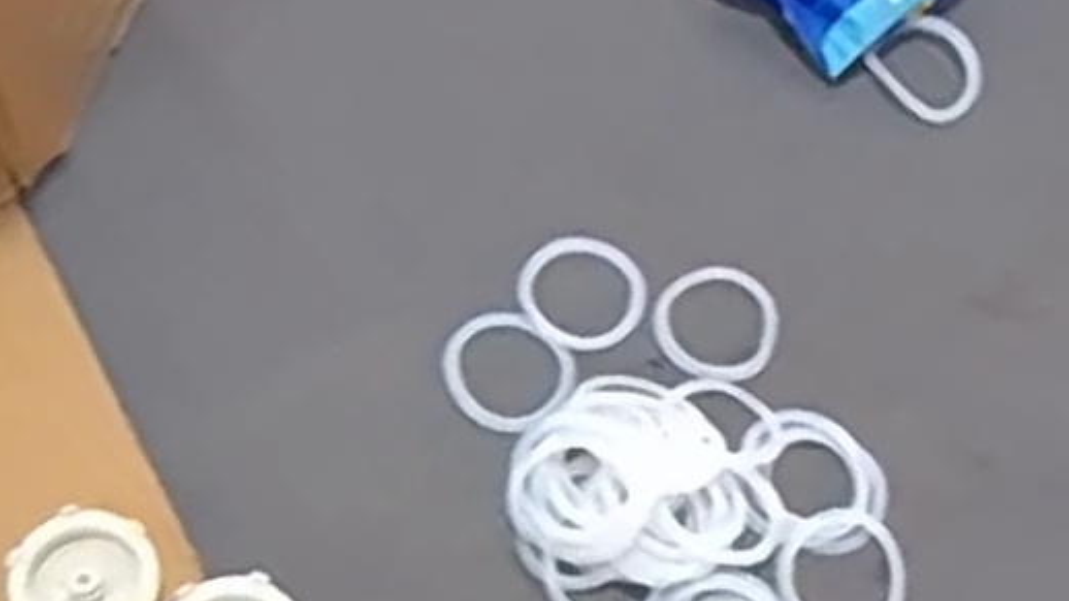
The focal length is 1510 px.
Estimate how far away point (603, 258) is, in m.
0.69
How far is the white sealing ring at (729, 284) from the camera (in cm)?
69.2
